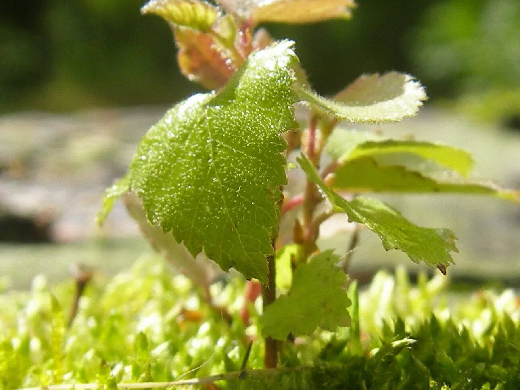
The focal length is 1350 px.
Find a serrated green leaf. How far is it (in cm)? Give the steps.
Location: (222, 165)
Edges: (193, 252), (277, 43)
Size in pixels = √((277 - 193)² + (252 - 43)²) = 225 px
True size ≈ 1.6 cm
Distance from the camera = focal length × true size / size in pixels = 1350 × 1.6 / 225 = 9.6 cm
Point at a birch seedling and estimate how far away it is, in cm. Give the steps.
Location: (269, 136)
Edges: (157, 0), (443, 272)
Size in pixels = √((443 - 157)² + (272 - 0)²) = 395 px
True size ≈ 3.0 cm
Distance from the camera = focal length × true size / size in pixels = 1350 × 3.0 / 395 = 10.3 cm
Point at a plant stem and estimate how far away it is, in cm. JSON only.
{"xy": [268, 301], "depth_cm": 10.7}
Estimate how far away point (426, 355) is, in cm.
11.1
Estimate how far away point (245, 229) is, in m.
0.096
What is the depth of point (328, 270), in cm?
10.1
